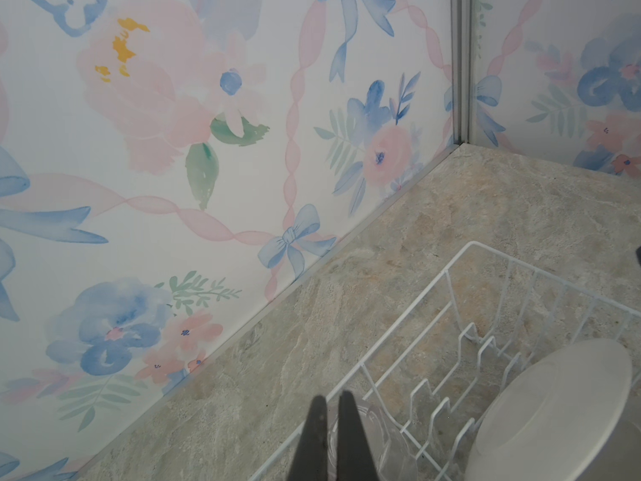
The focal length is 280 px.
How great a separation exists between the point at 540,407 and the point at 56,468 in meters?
0.659

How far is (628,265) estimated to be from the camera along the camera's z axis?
376 mm

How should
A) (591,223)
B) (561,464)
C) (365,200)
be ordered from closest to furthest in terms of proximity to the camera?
(561,464)
(591,223)
(365,200)

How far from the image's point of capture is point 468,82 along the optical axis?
0.639m

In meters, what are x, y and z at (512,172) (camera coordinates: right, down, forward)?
(0.387, -0.126, 0.565)

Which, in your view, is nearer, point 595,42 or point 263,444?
point 263,444

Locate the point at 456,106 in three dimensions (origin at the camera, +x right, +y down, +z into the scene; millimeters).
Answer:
(325, -298, 678)

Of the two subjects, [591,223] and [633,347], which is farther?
[591,223]

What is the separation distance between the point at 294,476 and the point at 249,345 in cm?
46.9

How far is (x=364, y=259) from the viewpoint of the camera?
1.790ft

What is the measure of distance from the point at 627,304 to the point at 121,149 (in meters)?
0.657

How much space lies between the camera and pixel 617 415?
0.539 feet

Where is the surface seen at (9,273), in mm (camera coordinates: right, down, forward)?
(-361, 36, 339)

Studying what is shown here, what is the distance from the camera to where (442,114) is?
67.7 centimetres

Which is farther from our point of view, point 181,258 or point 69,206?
point 181,258

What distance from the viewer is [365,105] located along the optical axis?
0.543 metres

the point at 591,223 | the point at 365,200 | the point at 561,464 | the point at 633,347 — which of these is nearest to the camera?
the point at 561,464

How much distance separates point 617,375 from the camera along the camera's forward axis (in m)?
0.184

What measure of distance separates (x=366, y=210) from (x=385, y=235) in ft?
0.320

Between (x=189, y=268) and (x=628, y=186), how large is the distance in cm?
72.6

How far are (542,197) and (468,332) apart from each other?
29.1cm

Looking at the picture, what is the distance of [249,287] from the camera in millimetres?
537

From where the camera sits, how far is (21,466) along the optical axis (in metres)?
0.418
